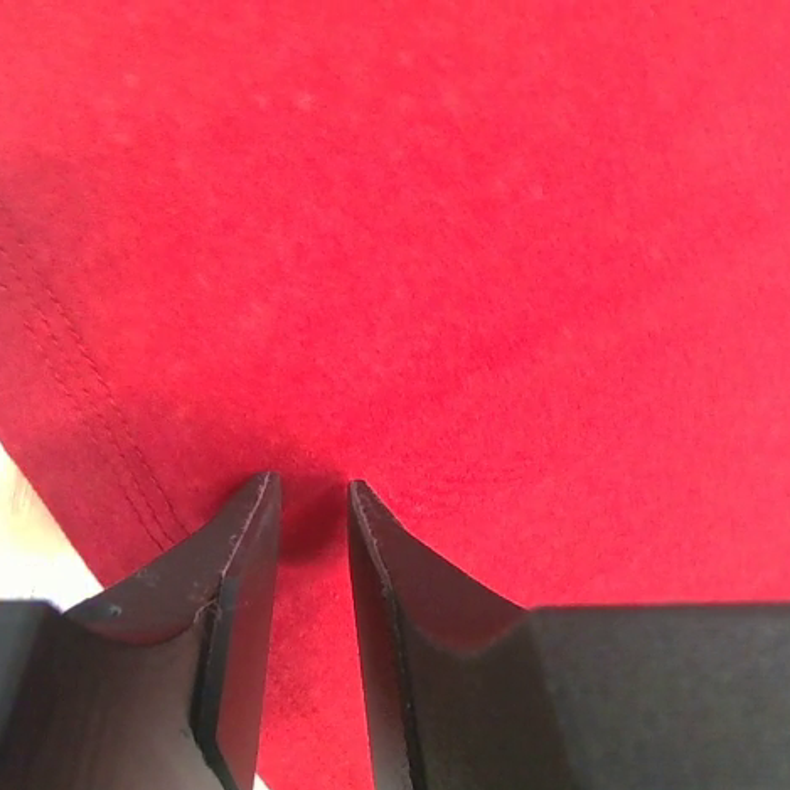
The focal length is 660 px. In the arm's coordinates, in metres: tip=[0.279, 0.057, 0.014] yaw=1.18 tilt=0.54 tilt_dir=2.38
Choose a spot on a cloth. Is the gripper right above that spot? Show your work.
Cloth: pixel (516, 265)
Going straight down, the gripper lands at: (307, 489)
Error right in the image ≈ 0.047 m
Error up in the image ≈ 0.049 m
Image right, in the arm's axes = (cos(yaw), sin(yaw)) = (cos(1.18), sin(1.18)) = (0.381, 0.925)
Image up, in the arm's axes = (-sin(yaw), cos(yaw)) = (-0.925, 0.381)
Move = error right · image right + error up · image up = 0.047 · (0.381, 0.925) + 0.049 · (-0.925, 0.381) = (-0.027, 0.062) m
New position = tip + move = (0.279, 0.057) + (-0.027, 0.062) = (0.252, 0.119) m
Distance to move = √((-0.027)² + 0.062²) = 0.068 m
Lined up (within 0.02 m)? 0.068 ≥ 0.02, so no
